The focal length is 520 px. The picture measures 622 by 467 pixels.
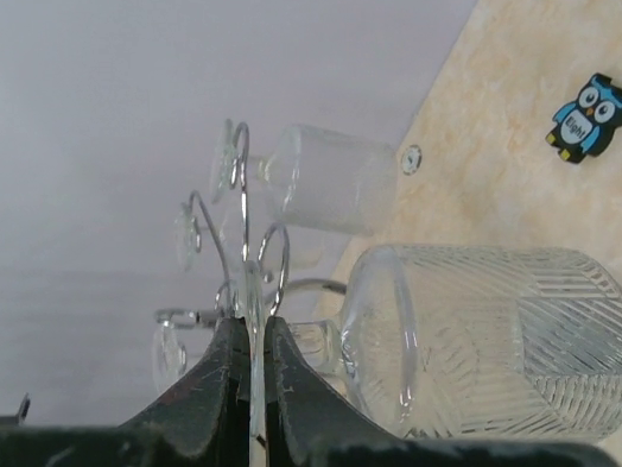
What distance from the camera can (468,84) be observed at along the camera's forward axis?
644mm

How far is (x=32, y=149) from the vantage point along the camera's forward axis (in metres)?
0.594

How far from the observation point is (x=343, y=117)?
2.300 feet

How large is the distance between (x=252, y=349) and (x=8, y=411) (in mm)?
935

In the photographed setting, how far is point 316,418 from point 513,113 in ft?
1.855

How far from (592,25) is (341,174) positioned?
332 millimetres

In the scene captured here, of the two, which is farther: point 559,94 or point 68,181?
point 68,181

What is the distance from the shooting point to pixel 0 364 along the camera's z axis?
773 mm

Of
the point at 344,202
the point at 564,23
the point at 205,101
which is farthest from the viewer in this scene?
the point at 205,101

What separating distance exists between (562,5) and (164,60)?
0.423 m

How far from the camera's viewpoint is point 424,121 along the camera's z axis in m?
0.710

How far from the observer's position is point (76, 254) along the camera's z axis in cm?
70.2

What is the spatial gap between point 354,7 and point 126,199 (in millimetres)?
374

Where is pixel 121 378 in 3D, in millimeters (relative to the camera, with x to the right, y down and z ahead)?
(-337, 258, 878)

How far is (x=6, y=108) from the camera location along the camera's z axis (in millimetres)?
559

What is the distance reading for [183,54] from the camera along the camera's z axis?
0.587m

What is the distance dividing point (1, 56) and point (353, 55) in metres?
0.403

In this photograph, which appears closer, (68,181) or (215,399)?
(215,399)

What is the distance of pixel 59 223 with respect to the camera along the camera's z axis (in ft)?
2.182

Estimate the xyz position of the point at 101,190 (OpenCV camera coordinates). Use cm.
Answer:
(-27.6, -5.6, 65.7)

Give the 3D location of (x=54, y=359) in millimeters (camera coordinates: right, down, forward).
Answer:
(-424, 207, 805)

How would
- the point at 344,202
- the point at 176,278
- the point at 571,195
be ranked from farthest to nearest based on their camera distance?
the point at 176,278
the point at 571,195
the point at 344,202

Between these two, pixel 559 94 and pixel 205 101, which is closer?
pixel 559 94
